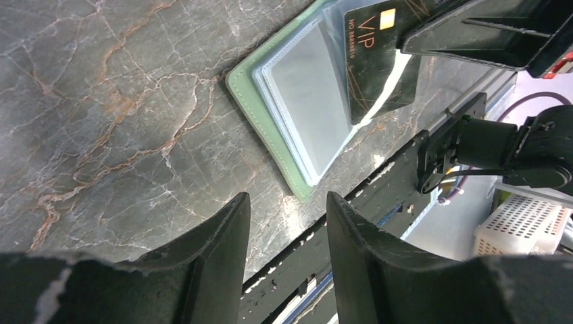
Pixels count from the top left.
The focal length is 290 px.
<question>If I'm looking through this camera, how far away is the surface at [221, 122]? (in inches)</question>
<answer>I'd say 6.0in.</answer>
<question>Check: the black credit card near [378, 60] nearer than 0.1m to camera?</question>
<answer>Nope.</answer>
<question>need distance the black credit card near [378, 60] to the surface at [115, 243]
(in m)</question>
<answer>It comes to 0.182m.</answer>
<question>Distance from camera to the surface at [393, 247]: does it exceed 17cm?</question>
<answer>Nope.</answer>
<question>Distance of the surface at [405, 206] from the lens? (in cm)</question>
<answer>It's 34.2cm away.</answer>
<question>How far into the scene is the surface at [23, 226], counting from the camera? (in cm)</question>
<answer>It's 10.8cm away.</answer>
